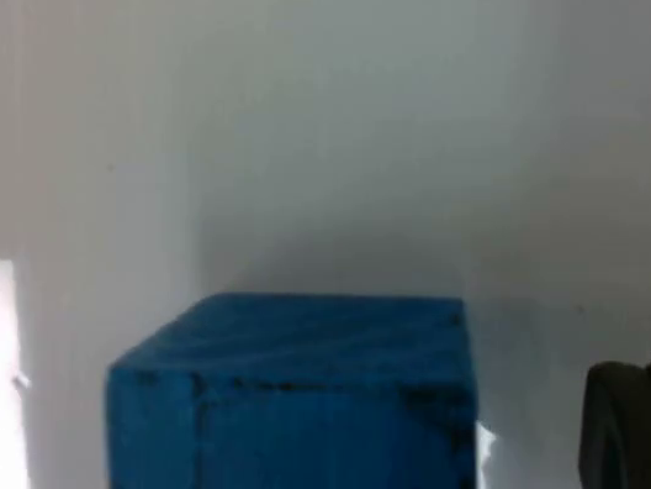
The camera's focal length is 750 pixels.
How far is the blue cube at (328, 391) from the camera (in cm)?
10.6
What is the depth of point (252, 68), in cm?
15.3
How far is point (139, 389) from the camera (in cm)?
10.8
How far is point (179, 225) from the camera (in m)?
0.159
